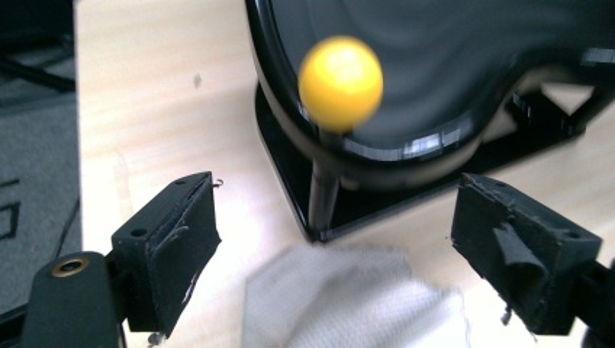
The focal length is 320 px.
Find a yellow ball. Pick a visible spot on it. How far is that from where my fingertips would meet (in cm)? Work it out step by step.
Where the fingertips would meet: at (333, 195), depth ≈ 11.4 cm
Yellow ball: at (340, 74), depth ≈ 10.4 cm
Ahead = object depth - fingertip depth = 10.4 - 11.4 = -1.0 cm
Right of the fingertips ≈ 0.1 cm
Down from the fingertips ≈ -4.0 cm
Total distance = sqrt(ahead^2 + right^2 + down^2) = sqrt((-1.0)^2 + 0.1^2 + (-4.0)^2) = 4.1 cm
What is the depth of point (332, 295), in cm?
18.9
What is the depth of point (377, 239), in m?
0.228
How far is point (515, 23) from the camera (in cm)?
18.1
